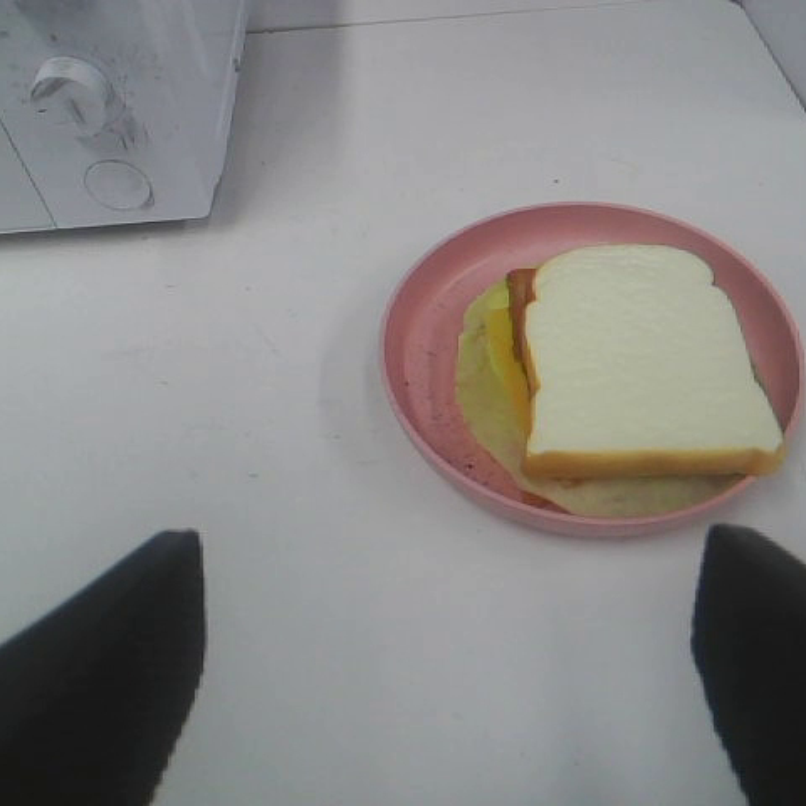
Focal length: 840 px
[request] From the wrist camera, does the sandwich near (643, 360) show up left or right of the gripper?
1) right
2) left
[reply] 1) right
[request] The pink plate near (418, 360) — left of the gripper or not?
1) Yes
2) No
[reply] 1) Yes
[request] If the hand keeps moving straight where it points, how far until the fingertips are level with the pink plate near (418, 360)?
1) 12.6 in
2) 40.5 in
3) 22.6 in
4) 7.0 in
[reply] 1) 12.6 in
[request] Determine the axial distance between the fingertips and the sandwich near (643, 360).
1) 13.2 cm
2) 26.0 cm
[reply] 2) 26.0 cm
